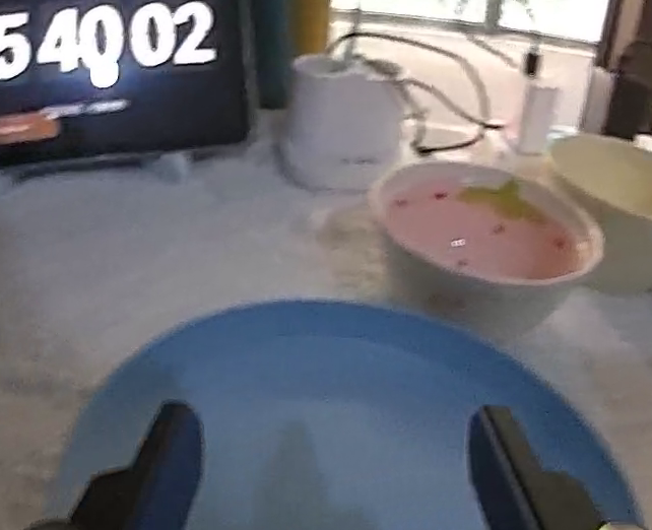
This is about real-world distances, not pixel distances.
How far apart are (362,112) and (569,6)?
6.286 feet

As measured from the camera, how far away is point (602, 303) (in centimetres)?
34.8

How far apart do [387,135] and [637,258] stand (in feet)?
0.682

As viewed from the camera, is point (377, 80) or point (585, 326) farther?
point (377, 80)

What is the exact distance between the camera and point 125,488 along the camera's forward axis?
0.288 feet

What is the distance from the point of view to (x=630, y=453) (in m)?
0.252

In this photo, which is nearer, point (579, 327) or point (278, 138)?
point (579, 327)

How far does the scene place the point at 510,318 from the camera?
28.1cm

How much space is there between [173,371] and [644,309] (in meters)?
0.282

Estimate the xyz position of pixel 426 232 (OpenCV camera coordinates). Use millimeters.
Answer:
(56, -18, 344)

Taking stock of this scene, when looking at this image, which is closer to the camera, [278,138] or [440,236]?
[440,236]

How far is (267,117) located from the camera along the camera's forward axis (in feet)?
1.689

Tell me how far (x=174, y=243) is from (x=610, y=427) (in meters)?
0.257

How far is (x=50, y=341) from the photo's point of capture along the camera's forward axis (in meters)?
0.276

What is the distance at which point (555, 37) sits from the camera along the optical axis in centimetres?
203.0

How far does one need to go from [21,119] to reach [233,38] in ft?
0.534

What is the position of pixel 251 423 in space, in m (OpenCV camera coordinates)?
(-0.027, 0.057, 0.218)

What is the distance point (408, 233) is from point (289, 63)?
22.1 centimetres

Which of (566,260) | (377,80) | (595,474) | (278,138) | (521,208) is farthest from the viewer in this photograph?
(278,138)

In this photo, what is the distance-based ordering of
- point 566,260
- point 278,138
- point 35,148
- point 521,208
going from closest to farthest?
point 566,260
point 521,208
point 35,148
point 278,138

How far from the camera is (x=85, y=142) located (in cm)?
40.0

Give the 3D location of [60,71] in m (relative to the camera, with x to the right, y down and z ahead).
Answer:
(-0.184, -0.134, 0.388)

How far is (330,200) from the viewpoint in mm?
418
